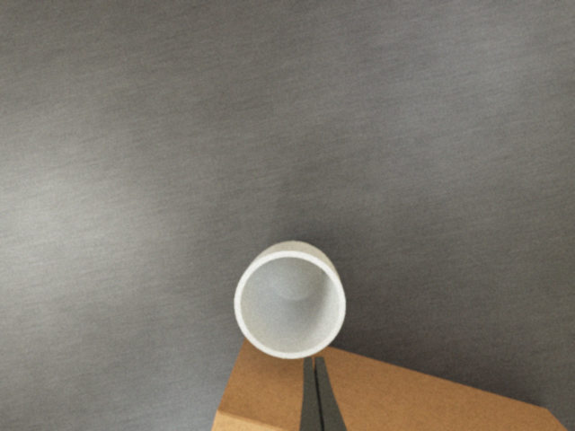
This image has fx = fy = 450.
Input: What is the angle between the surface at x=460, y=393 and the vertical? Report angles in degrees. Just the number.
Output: 0
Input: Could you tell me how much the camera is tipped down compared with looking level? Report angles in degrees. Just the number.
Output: 83
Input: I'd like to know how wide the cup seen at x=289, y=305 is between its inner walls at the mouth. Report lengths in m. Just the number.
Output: 0.045
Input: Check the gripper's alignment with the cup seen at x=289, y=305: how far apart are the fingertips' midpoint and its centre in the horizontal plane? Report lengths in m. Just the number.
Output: 0.012
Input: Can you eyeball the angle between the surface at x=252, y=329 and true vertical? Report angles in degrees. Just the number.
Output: 2
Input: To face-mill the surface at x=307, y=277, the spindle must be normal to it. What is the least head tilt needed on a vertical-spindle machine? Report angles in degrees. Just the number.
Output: 0
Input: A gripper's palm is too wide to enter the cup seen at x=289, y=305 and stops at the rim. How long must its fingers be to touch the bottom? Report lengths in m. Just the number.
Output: 0.057
